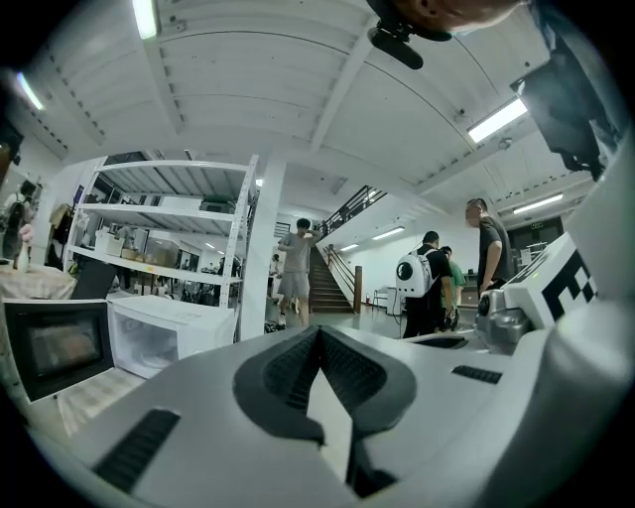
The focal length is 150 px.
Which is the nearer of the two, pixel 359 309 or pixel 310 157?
pixel 310 157

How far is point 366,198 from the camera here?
4.31m

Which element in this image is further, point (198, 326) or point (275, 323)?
point (275, 323)

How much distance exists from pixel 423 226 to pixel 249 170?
3.92 metres

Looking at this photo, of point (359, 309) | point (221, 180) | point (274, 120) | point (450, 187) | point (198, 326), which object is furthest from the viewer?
point (359, 309)

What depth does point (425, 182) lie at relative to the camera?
84.37 inches

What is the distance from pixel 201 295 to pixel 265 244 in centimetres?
172.6

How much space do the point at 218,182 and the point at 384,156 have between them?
6.954ft

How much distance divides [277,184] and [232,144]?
843mm

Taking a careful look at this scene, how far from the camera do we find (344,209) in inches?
213.77

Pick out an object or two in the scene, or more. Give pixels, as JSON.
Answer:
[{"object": "microwave", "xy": [159, 342]}, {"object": "stairs", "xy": [332, 288]}]

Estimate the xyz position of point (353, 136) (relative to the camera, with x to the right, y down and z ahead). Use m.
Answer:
(0.459, -1.492, 1.585)

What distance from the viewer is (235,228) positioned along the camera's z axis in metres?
0.89

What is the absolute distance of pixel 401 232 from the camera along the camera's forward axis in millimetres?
3917

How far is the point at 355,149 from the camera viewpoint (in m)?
1.78

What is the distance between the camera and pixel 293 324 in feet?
7.62

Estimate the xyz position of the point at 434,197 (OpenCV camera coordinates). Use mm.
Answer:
(2339, -1128, 2461)

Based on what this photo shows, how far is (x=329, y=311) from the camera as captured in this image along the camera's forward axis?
350.8 centimetres
